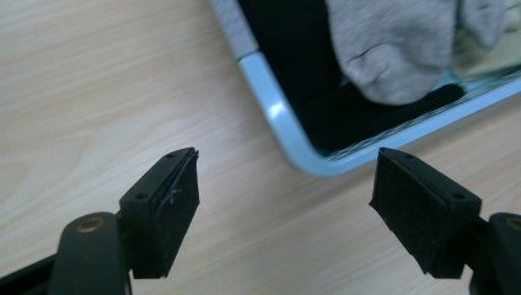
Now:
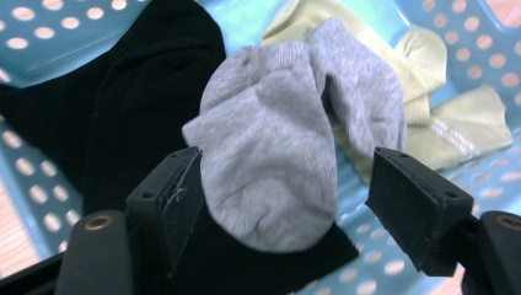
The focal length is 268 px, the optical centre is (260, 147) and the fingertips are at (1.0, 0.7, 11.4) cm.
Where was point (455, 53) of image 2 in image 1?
out of view
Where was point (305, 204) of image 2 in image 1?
[417, 65]
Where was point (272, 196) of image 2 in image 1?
[393, 53]
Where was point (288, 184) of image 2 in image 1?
[404, 50]
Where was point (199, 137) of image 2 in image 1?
[339, 6]
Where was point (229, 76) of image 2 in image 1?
out of view
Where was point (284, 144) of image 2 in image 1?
[412, 8]
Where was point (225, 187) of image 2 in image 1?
[355, 46]
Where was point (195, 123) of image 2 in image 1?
out of view
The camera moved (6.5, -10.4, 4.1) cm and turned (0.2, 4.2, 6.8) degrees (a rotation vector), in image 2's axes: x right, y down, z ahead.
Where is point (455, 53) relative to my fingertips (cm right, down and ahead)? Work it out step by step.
In image 1: out of view, so can't triangulate
Estimated depth ~ 19.3 cm
Right of the camera ~ 14.2 cm
Down from the camera ~ -6.9 cm
Offset = (right, down, depth) - fingertips = (14.2, -6.9, 19.3) - (1.0, 0.7, 11.4) = (13.2, -7.6, 7.9) cm
Between the fingers? no
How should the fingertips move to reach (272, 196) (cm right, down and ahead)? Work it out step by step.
In image 1: (393, 53)
Lens distortion: small
With the camera's turn undone = (393, 53) rotated by (-0.2, -4.2, -6.8) degrees = (358, 43)
Parallax in y = 43 - 196 = -153 px
Pixels from centre = 43 - 147 = -104 px
Depth = (focal length * move down - pixels from centre * move ahead) / parallax = (268 * (-10.4) - (-104) * 4.1) / (-153) = (-2787.2 - (-426.4)) / (-153) = -2360.8 / (-153) = 15.4 cm
Right of the camera = (x - centre x) * depth / focal length = (272 - 260) * 15.4 / 268 = 0.7 cm
Down from the camera = (y - centre y) * depth / focal length = (196 - 147) * 15.4 / 268 = 2.8 cm
Offset = (right, down, depth) - fingertips = (0.7, 2.8, 15.4) - (1.0, 0.7, 11.4) = (-0.3, 2.1, 4.0) cm
Between the fingers? no
